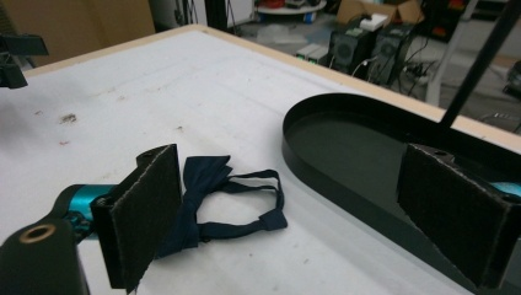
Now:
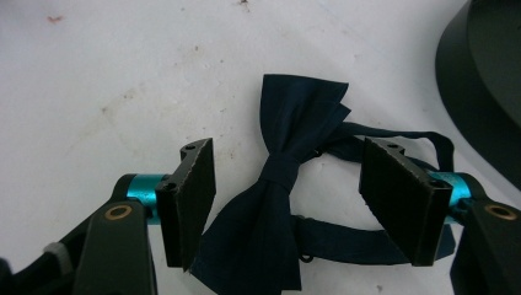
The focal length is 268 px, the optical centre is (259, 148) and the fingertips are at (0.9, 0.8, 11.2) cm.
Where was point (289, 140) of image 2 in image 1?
[197, 183]
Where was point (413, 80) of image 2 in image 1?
[270, 154]
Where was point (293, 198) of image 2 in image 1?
[201, 215]
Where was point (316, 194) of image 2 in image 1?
[215, 212]
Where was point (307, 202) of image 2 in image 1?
[209, 216]
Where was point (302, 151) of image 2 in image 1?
[204, 186]
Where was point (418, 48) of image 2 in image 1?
[273, 140]
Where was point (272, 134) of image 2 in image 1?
[188, 180]
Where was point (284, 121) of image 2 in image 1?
[196, 175]
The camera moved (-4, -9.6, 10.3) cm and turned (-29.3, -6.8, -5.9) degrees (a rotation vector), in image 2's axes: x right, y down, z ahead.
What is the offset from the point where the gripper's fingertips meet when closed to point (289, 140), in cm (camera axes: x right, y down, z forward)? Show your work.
Match in image 1: (197, 183)
Lens distortion: small
Without the rotation = (197, 183) rotated by (29.3, 6.8, 5.9) degrees = (231, 36)
Shift in y = 36 - 140 = -104 px
Pixels from centre = 36 - 148 = -112 px
Depth = (focal length * move down - pixels from centre * move ahead) / shift = (268 * (-9.6) - (-112) * 10.3) / (-104) = (-2572.8 - (-1153.6)) / (-104) = -1419.2 / (-104) = 13.6 cm
Right of the camera = (x - centre x) * depth / focal length = (289 - 259) * 13.6 / 268 = 1.5 cm
Down from the camera = (y - centre y) * depth / focal length = (140 - 148) * 13.6 / 268 = -0.4 cm
From the fingertips = (right, down, depth) - fingertips = (1.5, -0.4, 13.6) - (0.9, 0.8, 11.2) = (0.6, -1.2, 2.4) cm
Between the fingers? no
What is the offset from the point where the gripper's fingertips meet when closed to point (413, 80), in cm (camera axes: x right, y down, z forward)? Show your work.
Match in image 1: (270, 154)
Lens distortion: small
Without the rotation = (270, 154) rotated by (29.3, 6.8, 5.9) degrees = (314, 8)
Shift in x = 314 - 413 = -99 px
Pixels from centre = 314 - 259 = 55 px
Depth = (focal length * move right - pixels from centre * move ahead) / shift = (268 * (-4) - 55 * 10.3) / (-99) = (-1072 - 566.5) / (-99) = -1638.5 / (-99) = 16.6 cm
Right of the camera = (x - centre x) * depth / focal length = (413 - 259) * 16.6 / 268 = 9.5 cm
Down from the camera = (y - centre y) * depth / focal length = (80 - 148) * 16.6 / 268 = -4.2 cm
From the fingertips = (right, down, depth) - fingertips = (9.5, -4.2, 16.6) - (0.9, 0.8, 11.2) = (8.6, -5.0, 5.4) cm
Between the fingers? no
